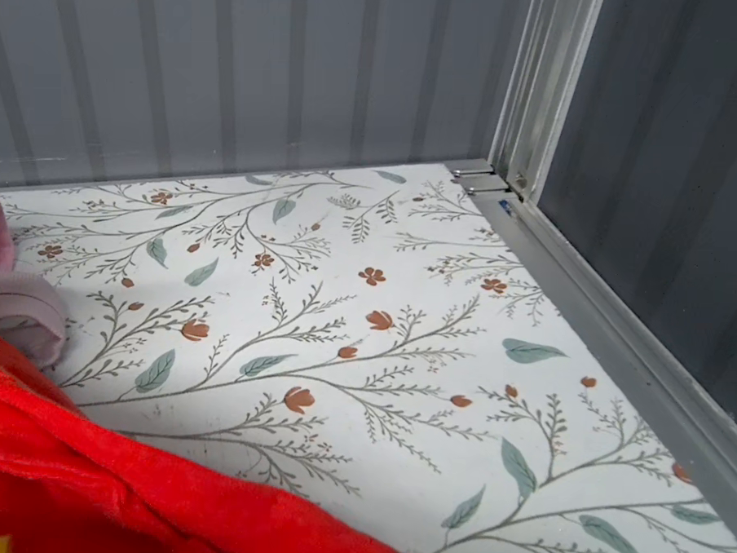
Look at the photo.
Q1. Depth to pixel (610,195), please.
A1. Maybe 45.0 cm.

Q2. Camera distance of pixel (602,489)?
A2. The camera is 25.4 cm from pixel (602,489).

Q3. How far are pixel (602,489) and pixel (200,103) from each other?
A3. Best guess: 37.2 cm.

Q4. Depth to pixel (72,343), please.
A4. I'd say 28.1 cm.

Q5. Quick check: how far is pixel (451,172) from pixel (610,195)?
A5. It's about 11.6 cm.

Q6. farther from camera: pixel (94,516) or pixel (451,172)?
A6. Pixel (451,172) is the farther one.

